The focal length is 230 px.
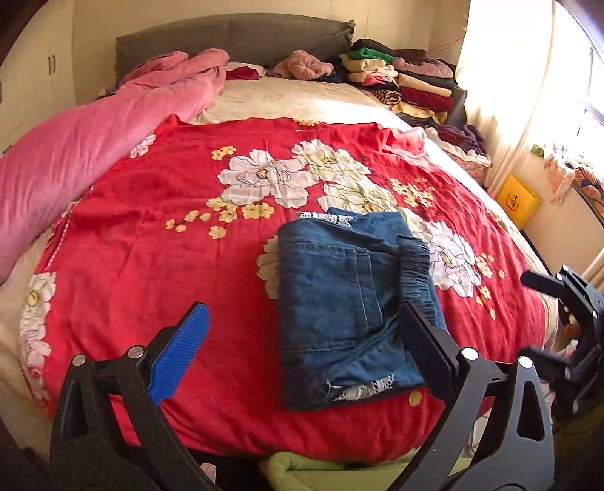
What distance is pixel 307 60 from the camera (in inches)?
52.29

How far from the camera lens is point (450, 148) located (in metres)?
1.262

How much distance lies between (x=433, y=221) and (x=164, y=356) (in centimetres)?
41.1

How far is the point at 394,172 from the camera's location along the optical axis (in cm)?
47.7

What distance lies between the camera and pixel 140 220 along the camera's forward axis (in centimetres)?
28.9

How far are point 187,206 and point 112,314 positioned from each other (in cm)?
19.1

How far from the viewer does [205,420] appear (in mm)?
142

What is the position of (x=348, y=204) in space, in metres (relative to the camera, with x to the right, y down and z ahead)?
(0.074, -0.057, 0.355)

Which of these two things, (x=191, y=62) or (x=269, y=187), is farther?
(x=191, y=62)

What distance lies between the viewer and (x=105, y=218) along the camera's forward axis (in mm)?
275

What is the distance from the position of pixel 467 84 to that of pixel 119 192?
2312 mm

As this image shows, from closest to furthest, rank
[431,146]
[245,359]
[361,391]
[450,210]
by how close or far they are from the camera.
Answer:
[361,391] → [245,359] → [450,210] → [431,146]

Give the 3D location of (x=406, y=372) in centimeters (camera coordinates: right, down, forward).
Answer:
(10.0, 12.4, 17.9)

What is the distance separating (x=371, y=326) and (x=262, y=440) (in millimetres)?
139

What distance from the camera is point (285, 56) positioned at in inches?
58.26

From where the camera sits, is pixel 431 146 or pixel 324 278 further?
pixel 431 146

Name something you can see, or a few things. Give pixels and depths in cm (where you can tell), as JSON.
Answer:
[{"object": "red flowered blanket", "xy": [170, 246], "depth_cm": 26.9}, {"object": "grey headboard", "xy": [227, 38]}, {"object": "pink duvet", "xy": [94, 144]}]

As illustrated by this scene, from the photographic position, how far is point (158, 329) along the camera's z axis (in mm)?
192
